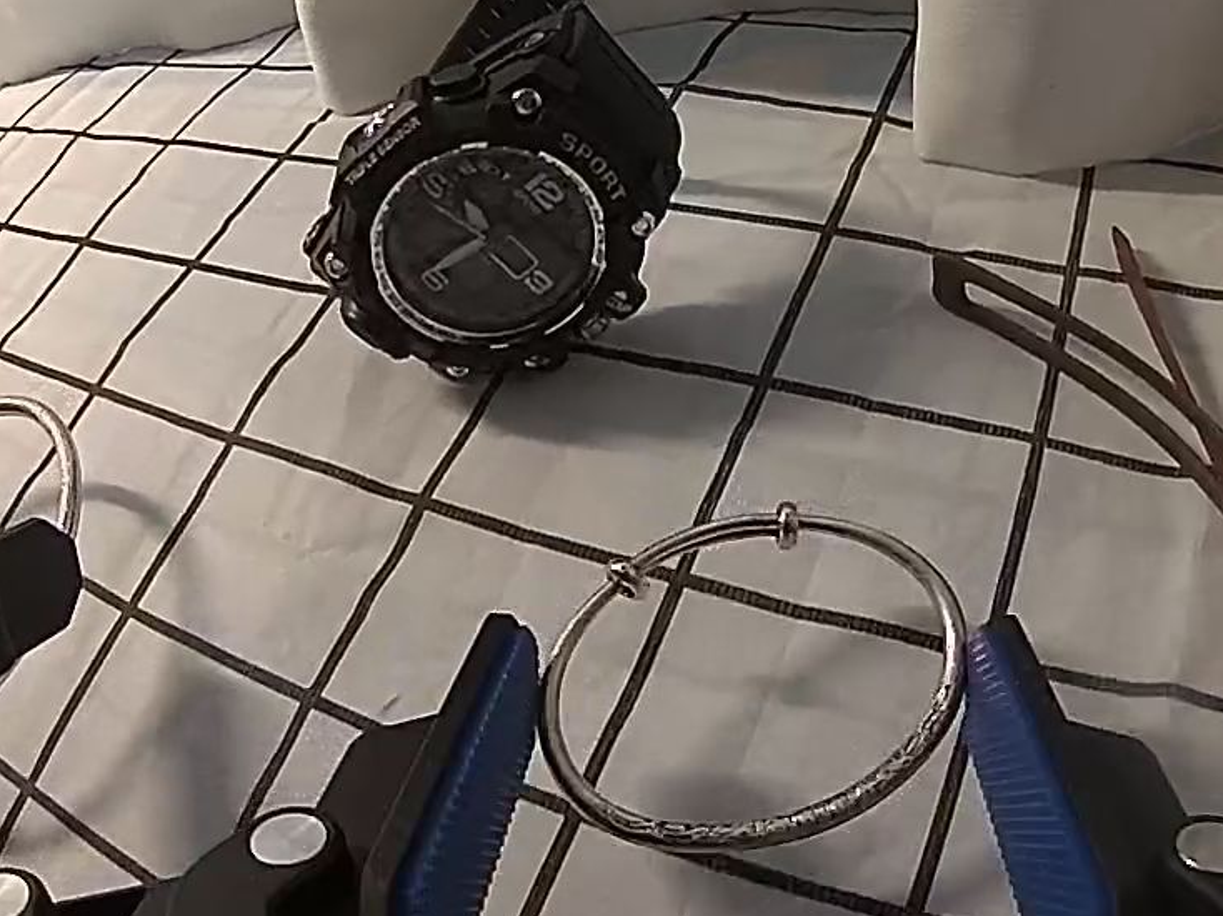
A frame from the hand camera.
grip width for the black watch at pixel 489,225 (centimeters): 6.5
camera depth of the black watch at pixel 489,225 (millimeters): 161
